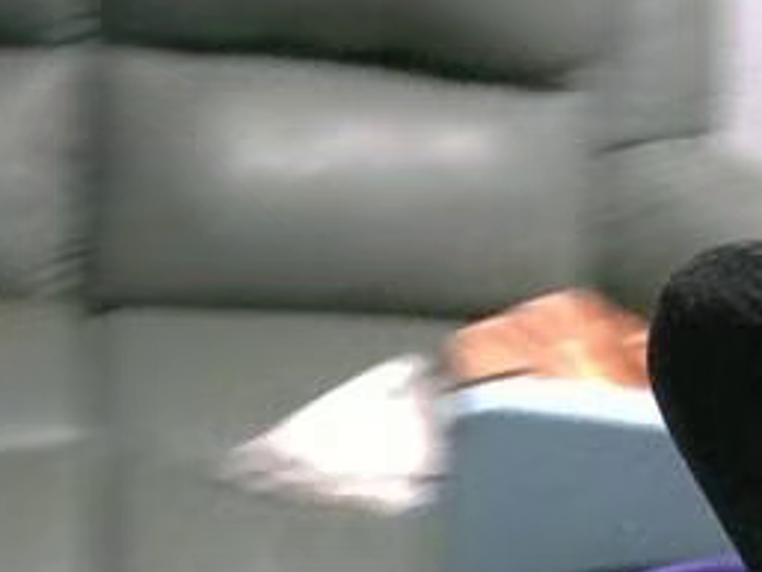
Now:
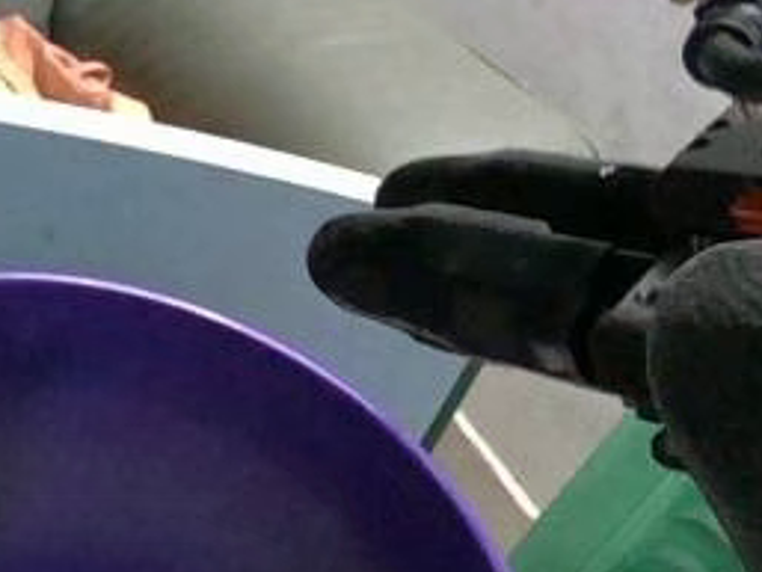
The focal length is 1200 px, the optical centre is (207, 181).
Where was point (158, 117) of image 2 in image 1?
hidden
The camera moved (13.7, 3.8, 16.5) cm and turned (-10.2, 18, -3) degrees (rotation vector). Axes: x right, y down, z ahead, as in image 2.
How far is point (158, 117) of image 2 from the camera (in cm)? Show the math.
Same point in image 1: hidden, so can't triangulate
Estimated depth ~ 91.9 cm
